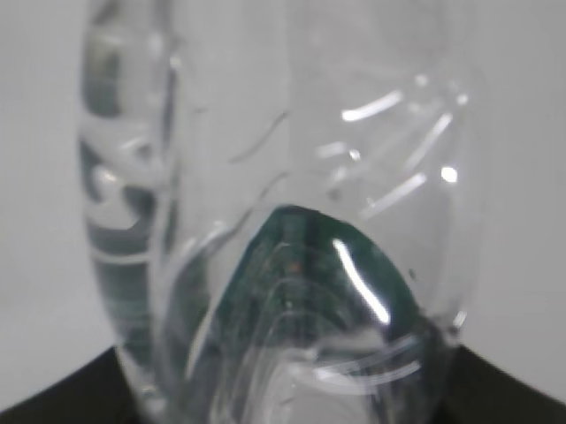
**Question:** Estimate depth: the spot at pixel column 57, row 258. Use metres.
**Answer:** 0.316 m

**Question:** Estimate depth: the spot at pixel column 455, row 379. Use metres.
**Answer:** 0.070 m

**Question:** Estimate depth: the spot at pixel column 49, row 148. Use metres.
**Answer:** 0.298 m

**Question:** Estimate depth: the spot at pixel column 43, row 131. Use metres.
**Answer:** 0.291 m

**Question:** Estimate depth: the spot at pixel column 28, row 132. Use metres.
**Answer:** 0.278 m

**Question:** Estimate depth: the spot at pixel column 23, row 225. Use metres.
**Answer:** 0.280 m

